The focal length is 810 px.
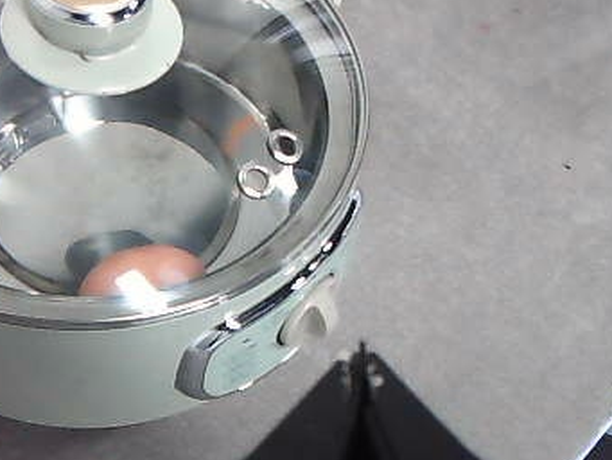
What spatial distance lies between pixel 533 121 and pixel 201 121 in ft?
0.80

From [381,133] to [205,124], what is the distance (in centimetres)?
13.0

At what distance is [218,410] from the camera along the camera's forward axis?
1.440 feet

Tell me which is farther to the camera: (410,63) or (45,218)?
(410,63)

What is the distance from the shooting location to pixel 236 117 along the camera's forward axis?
18.63 inches

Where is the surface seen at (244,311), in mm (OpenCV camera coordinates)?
(-25, 34, 338)

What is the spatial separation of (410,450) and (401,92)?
495 millimetres

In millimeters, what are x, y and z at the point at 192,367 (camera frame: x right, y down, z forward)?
(-48, 58, 349)

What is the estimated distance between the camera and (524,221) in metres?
0.53

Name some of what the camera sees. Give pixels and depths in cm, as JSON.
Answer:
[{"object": "pot", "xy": [43, 360], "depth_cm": 33.1}, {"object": "lid", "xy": [69, 90], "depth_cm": 32.9}, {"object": "brown egg", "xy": [140, 272], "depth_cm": 36.7}]

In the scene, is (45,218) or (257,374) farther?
(45,218)

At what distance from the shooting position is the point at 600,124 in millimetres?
584

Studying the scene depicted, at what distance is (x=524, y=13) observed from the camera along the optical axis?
634 millimetres

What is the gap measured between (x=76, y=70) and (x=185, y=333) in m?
0.11

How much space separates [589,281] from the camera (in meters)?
0.51

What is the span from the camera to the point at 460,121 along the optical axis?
1.859ft

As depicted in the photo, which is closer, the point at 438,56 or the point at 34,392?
the point at 34,392

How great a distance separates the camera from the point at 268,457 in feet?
0.31
